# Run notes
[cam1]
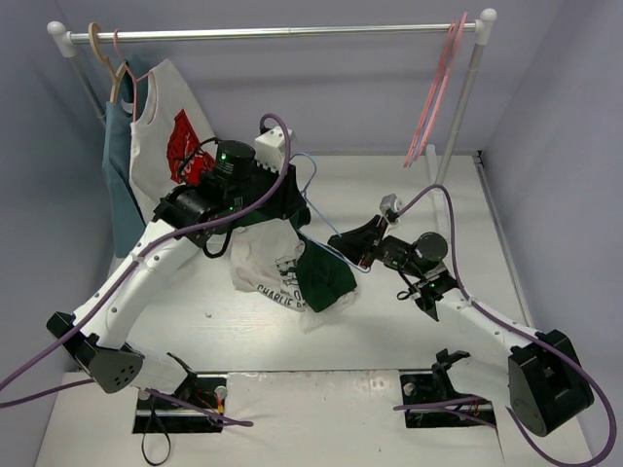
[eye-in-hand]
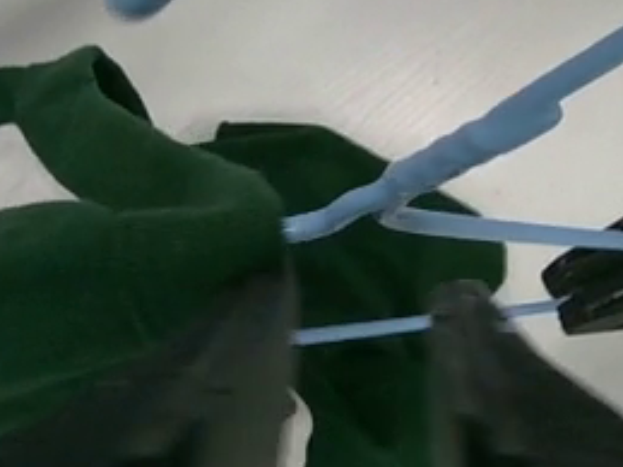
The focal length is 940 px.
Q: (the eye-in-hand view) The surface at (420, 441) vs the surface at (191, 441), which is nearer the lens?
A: the surface at (191, 441)
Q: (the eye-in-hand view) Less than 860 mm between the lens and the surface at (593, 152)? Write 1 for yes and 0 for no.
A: 1
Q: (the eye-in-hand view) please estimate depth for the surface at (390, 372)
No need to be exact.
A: 415 mm
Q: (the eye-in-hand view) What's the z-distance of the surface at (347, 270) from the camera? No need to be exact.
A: 437 mm
